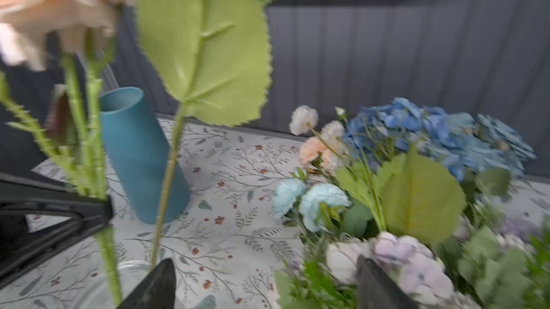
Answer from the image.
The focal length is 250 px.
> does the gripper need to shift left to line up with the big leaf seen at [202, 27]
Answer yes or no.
Yes
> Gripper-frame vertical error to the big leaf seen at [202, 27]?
7.5 cm up
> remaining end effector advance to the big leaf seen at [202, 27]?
5.8 cm
